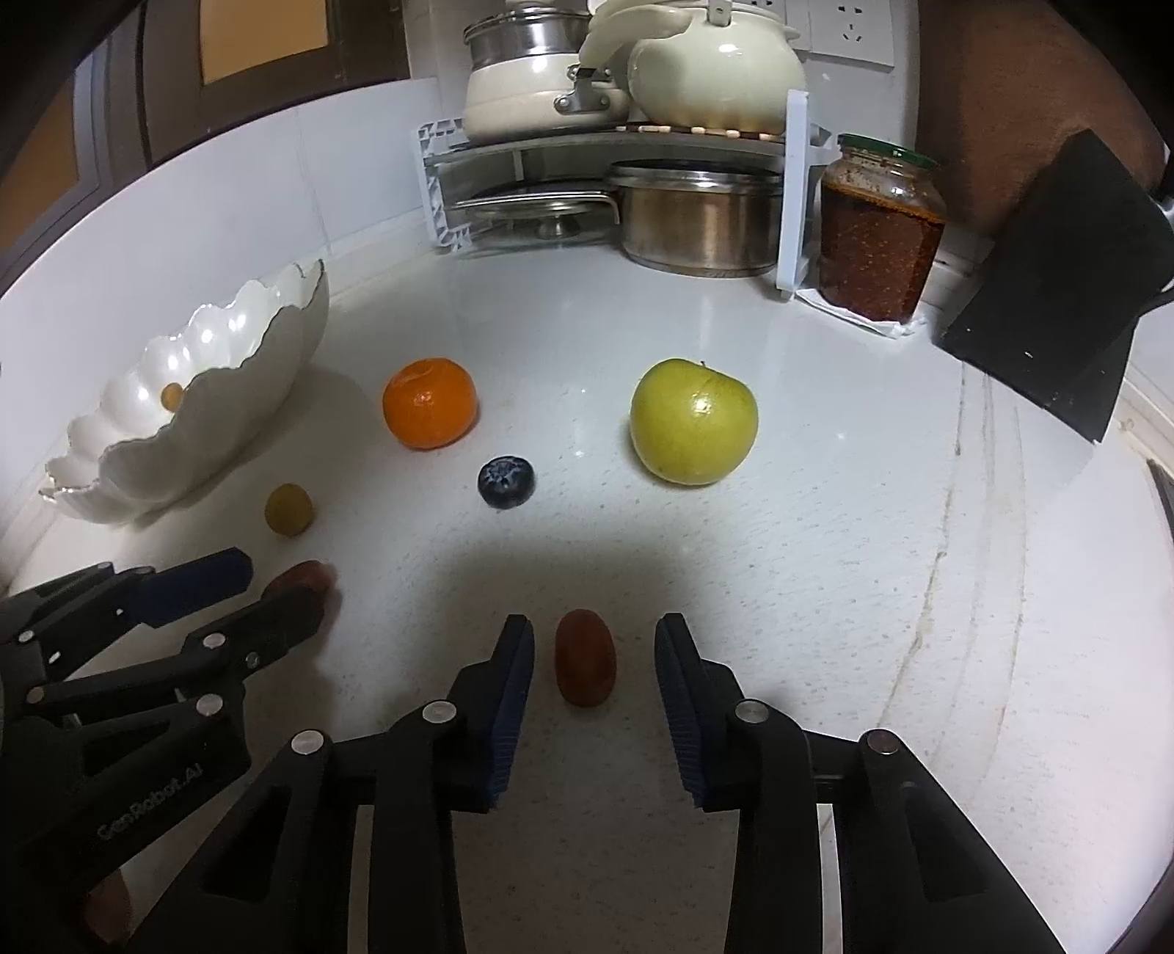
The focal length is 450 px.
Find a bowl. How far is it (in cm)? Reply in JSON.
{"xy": [234, 392], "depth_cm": 17.4}
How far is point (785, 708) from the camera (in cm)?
11.3
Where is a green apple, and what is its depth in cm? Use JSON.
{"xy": [695, 419], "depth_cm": 14.5}
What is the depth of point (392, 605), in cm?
14.6
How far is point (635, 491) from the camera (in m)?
0.17
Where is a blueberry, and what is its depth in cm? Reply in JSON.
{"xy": [507, 478], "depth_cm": 16.6}
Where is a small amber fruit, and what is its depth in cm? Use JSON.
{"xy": [287, 508], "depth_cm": 16.2}
